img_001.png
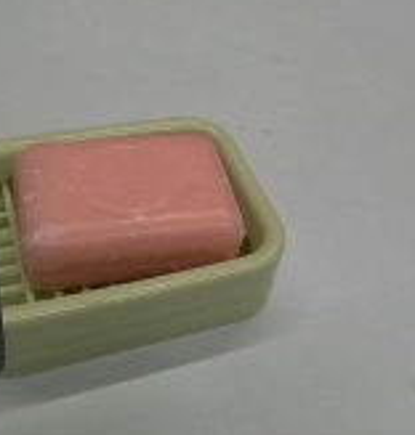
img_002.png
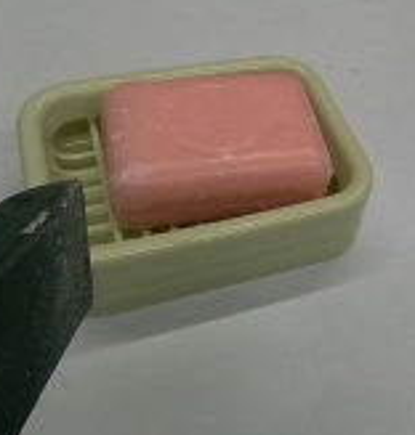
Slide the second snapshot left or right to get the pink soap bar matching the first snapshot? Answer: left
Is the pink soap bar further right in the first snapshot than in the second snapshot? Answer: no
